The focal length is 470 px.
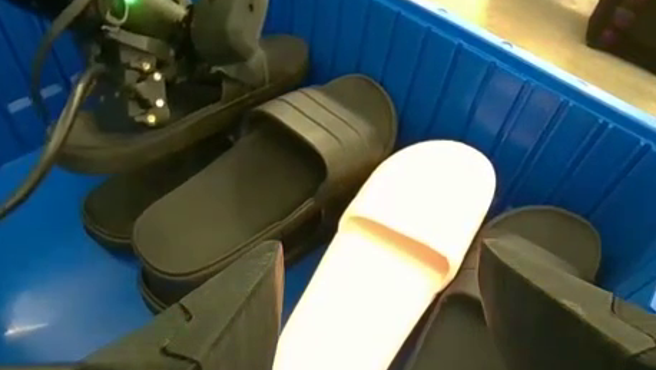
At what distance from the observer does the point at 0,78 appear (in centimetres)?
44.7

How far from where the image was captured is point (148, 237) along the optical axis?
351 mm

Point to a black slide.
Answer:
[176, 111]

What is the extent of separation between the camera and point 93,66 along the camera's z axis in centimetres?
31.7

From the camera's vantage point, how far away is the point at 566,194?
38.6 centimetres

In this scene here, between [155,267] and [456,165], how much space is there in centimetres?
24.9

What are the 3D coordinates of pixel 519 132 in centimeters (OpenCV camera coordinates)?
(16.2, -4.4, 38.7)

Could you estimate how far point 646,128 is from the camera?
1.052 ft

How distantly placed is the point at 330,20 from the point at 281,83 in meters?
0.082

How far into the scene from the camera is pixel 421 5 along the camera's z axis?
39.4 centimetres

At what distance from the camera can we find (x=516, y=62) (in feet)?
1.188

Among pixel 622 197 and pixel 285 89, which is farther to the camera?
pixel 285 89

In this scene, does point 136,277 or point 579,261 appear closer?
point 579,261

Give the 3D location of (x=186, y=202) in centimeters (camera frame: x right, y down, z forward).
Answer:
(-11.0, 1.4, 37.2)

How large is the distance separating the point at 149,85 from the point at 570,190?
1.106ft

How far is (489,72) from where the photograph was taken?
37.8 cm

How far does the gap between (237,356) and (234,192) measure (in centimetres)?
31.7

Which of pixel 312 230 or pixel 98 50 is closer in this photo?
pixel 98 50
